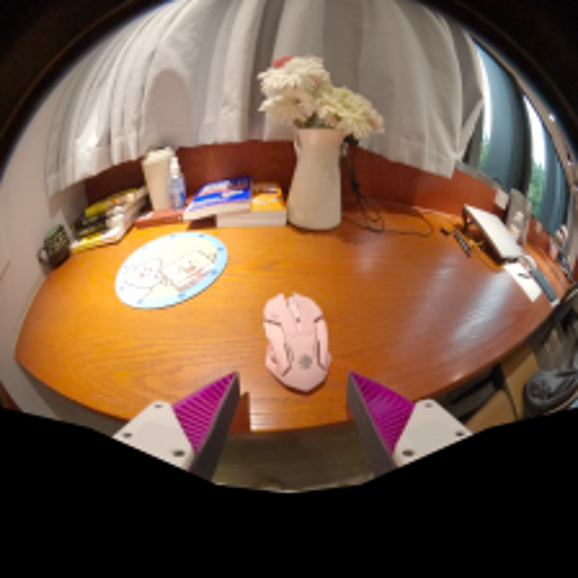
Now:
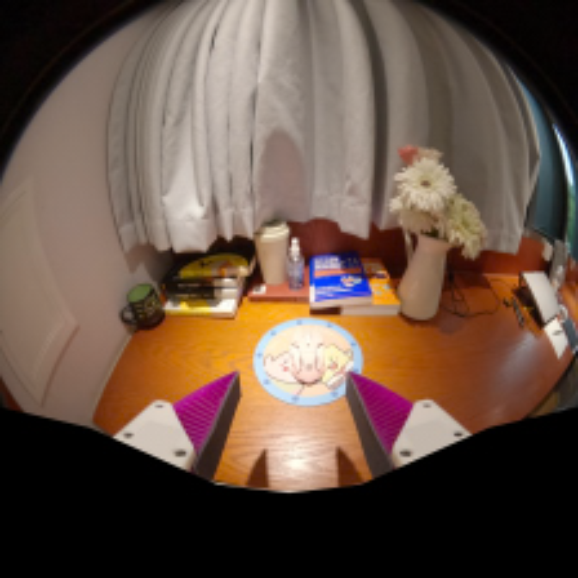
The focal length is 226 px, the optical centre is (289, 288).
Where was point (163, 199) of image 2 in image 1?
[76, 142]
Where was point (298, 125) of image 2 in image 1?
[186, 64]
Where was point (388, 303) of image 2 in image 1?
[269, 209]
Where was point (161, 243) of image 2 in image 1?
[68, 178]
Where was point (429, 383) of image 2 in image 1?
[317, 289]
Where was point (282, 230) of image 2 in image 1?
[165, 152]
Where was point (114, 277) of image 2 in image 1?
[38, 220]
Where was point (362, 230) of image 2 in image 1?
[233, 134]
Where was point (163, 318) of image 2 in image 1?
[69, 255]
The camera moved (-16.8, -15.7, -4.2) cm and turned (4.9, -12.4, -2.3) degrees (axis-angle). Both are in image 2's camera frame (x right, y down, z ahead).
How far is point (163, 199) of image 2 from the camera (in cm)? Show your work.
Same point in image 1: (76, 142)
Lens distortion: too large to triangulate
Depth by eye: about 38.9 cm
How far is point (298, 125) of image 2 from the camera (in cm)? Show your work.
Same point in image 1: (186, 64)
Lens distortion: too large to triangulate
Depth by eye: about 37.3 cm
